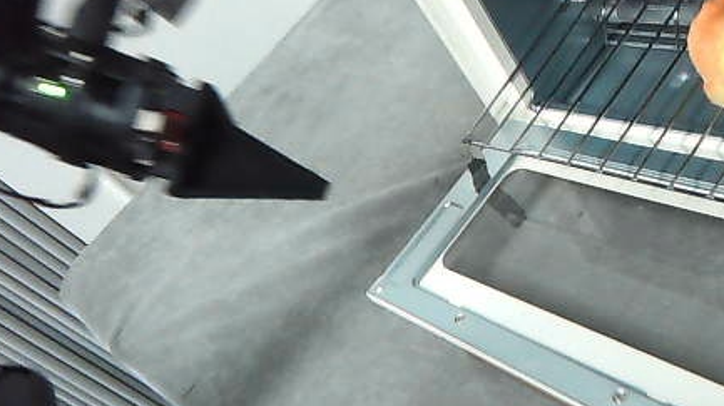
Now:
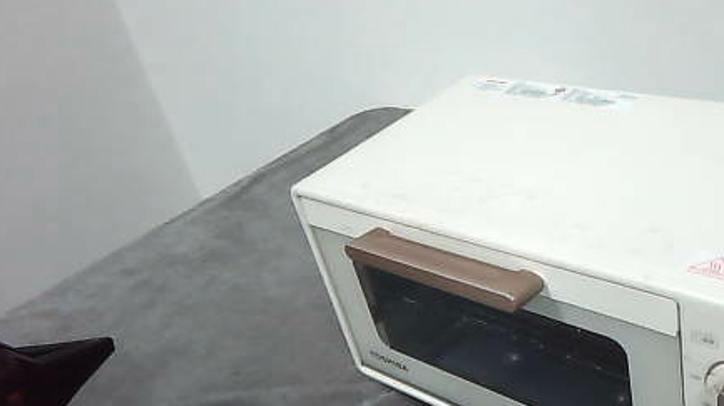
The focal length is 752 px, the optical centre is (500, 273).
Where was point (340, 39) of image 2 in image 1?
out of view
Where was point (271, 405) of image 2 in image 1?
[426, 192]
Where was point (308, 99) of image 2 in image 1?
out of view
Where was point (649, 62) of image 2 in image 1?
out of view
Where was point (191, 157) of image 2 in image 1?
out of view
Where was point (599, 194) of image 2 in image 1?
out of view
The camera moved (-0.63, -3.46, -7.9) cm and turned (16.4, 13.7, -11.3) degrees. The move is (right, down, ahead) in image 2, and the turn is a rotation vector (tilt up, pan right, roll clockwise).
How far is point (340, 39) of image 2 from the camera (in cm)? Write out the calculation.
In image 1: out of view, so can't triangulate
Estimated depth ≈ 111.0 cm
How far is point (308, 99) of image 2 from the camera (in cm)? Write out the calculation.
In image 1: out of view, so can't triangulate
Estimated depth ≈ 122.5 cm
